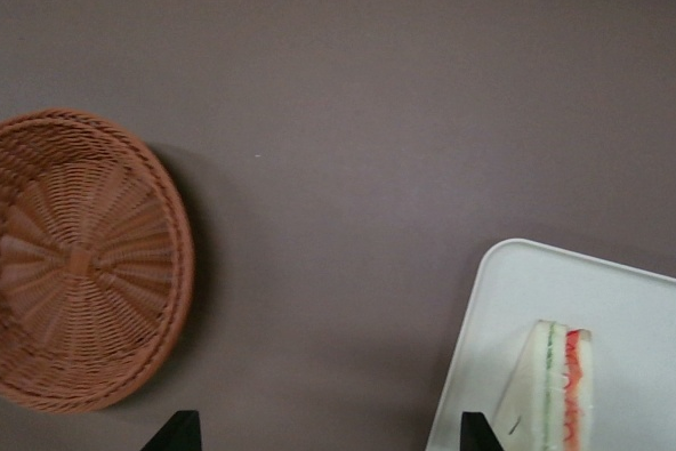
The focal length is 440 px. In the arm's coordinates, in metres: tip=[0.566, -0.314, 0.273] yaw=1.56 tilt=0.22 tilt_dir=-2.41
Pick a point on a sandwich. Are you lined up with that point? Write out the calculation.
Sandwich: pixel (553, 389)
Spot straight below the gripper: (396, 328)
Gap right in the picture ~ 0.130 m
Gap up in the picture ~ -0.043 m
Picture right, in the arm's axes = (cos(yaw), sin(yaw)) = (cos(1.56), sin(1.56)) = (0.011, 1.000)
Picture up, in the arm's axes = (-sin(yaw), cos(yaw)) = (-1.000, 0.011)
Move = gap right * picture right + gap up * picture up = 0.130 * (0.011, 1.000) + (-0.043) * (-1.000, 0.011) = (0.044, 0.130) m
New position = tip + move = (0.566, -0.314) + (0.044, 0.130) = (0.610, -0.184) m
Distance to move = sqrt(0.044**2 + 0.130**2) = 0.137 m
Lined up (within 0.02 m)? 0.137 >= 0.02, so no
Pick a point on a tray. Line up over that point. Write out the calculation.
Tray: pixel (638, 339)
Spot straight below the gripper: (396, 328)
Gap right in the picture ~ 0.218 m
Gap up in the picture ~ -0.010 m
Picture right, in the arm's axes = (cos(yaw), sin(yaw)) = (cos(1.56), sin(1.56)) = (0.011, 1.000)
Picture up, in the arm's axes = (-sin(yaw), cos(yaw)) = (-1.000, 0.011)
Move = gap right * picture right + gap up * picture up = 0.218 * (0.011, 1.000) + (-0.010) * (-1.000, 0.011) = (0.012, 0.218) m
New position = tip + move = (0.566, -0.314) + (0.012, 0.218) = (0.578, -0.096) m
Distance to move = sqrt(0.012**2 + 0.218**2) = 0.218 m
Lined up to begin with (within 0.02 m)? 0.218 >= 0.02, so no
